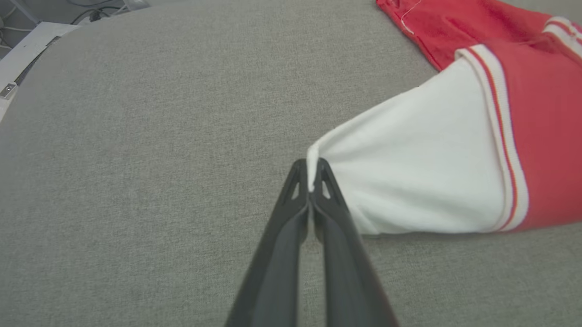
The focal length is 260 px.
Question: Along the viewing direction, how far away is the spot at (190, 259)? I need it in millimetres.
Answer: around 175 millimetres

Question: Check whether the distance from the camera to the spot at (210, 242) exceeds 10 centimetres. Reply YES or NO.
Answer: YES

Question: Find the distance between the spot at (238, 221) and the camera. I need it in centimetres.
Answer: around 18.1 centimetres

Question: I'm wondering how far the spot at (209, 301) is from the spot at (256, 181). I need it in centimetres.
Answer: around 8.2 centimetres

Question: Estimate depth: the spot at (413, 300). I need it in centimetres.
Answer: around 15.7 centimetres

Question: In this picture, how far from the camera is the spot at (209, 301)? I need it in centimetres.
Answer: around 16.5 centimetres

